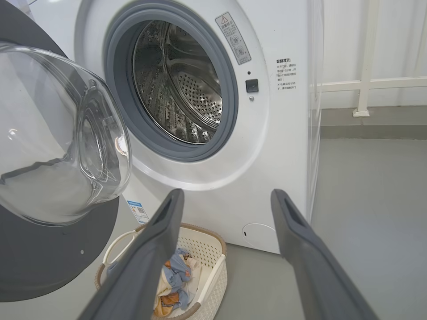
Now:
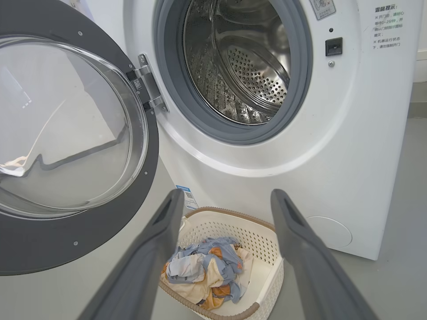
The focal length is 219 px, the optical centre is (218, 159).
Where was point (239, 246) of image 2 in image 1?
[188, 255]
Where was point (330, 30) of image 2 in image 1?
[248, 72]
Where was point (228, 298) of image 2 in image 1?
[177, 306]
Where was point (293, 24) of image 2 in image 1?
[220, 65]
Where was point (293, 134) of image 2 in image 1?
[228, 153]
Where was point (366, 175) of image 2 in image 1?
[284, 186]
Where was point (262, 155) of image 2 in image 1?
[205, 171]
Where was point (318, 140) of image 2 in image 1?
[247, 158]
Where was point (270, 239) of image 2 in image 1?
[215, 246]
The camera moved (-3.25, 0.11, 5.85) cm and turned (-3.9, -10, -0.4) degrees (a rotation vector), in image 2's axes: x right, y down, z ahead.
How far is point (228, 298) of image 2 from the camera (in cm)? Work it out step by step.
Same point in image 1: (177, 306)
Lens distortion: small
Without the rotation = (177, 306) rotated by (3.9, 10, 0.4) degrees = (216, 283)
Parallax in y = 283 - 298 = -15 px
Pixels from centre = 283 - 159 = 124 px
Depth = (focal length · move down - pixels from centre · move ahead) / parallax = (219 · 0.11 - 124 · 5.85) / (-15) = (24.09 - 725.4) / (-15) = -701.31 / (-15) = 46.8 cm
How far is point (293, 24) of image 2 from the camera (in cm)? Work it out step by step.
Same point in image 1: (220, 65)
Lens distortion: small
Without the rotation = (220, 65) rotated by (3.9, 10, 0.4) degrees = (260, 45)
Parallax in x = 260 - 293 = -33 px
Pixels from centre = 260 - 218 = 42 px
Depth = (focal length · move right - pixels from centre · move ahead) / parallax = (219 · (-3.25) - 42 · 5.85) / (-33) = (-711.75 - 245.7) / (-33) = -957.45 / (-33) = 29.0 cm
